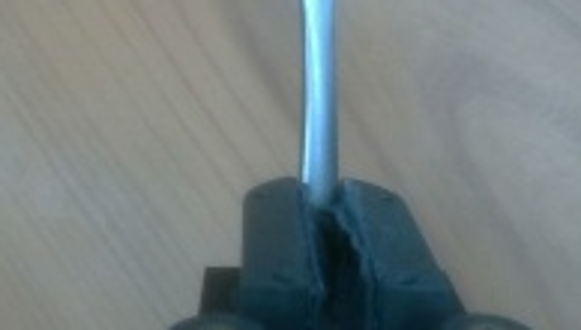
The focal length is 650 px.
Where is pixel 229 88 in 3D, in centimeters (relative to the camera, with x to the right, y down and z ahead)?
(-1.4, -1.7, 14.7)

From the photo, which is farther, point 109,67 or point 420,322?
point 109,67

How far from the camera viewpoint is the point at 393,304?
0.240ft

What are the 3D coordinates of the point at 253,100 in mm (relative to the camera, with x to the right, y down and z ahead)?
(-8, -14, 145)

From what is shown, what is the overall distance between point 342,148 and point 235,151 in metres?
0.024

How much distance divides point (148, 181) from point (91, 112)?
0.023 m

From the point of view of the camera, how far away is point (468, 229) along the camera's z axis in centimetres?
13.1

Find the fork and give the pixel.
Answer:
[315,97]

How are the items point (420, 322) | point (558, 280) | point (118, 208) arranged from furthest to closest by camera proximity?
1. point (118, 208)
2. point (558, 280)
3. point (420, 322)

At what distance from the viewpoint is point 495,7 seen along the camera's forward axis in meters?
0.138

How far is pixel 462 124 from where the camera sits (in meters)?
0.135

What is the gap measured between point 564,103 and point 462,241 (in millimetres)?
34

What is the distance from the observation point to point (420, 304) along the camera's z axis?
0.073 metres

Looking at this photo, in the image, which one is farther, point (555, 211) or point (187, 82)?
point (187, 82)

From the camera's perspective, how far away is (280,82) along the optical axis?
144 millimetres

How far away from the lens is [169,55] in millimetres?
151

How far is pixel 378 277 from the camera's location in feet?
0.246

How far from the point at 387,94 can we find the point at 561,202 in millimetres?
40
